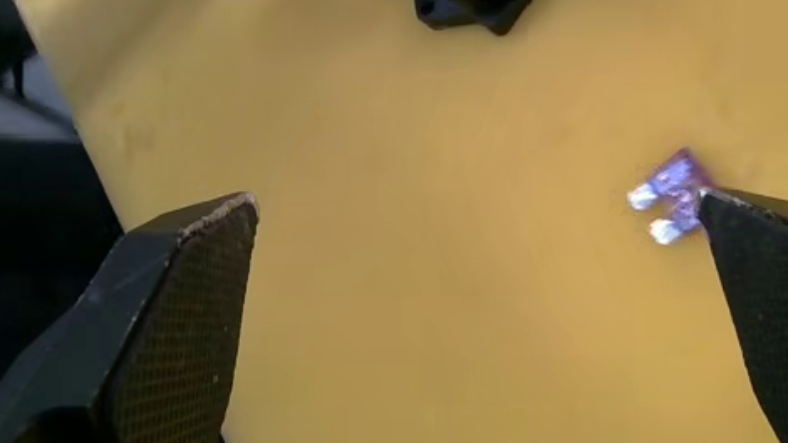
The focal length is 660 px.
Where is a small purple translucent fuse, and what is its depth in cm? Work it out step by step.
Pixel: (676, 183)
Endpoints: (655, 173), (698, 228)
Span in the image = sqrt((698 - 655)**2 + (228 - 173)**2) = 70 px
Physical span ~ 1.6 cm
Depth = focal length * physical span / span in the image = 660 * 1.6 / 70 = 15.1 cm
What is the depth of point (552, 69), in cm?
18.6
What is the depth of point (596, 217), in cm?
16.8
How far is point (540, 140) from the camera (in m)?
0.182
